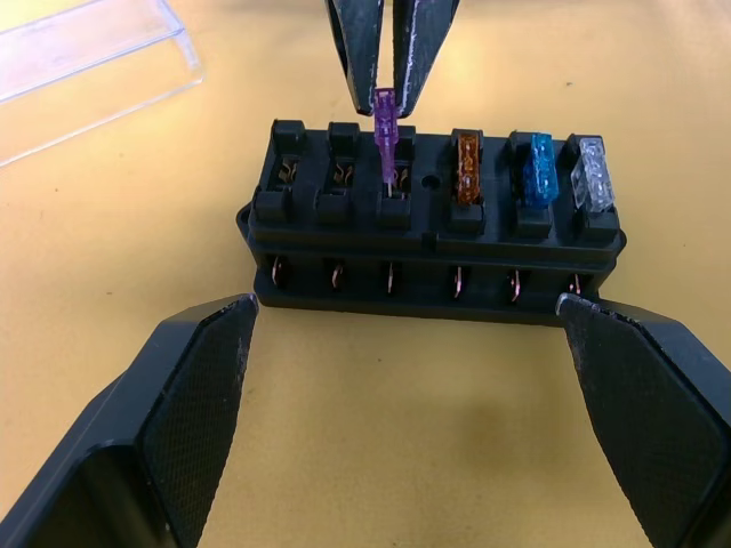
Of the surface at (96, 164) and the surface at (600, 412), the shallower in depth is the surface at (600, 412).
The surface at (178, 155) and the purple fuse @ (387, 136) sit about 90 mm from each other.
In camera coordinates, the surface at (111, 224) has a depth of 144 mm.
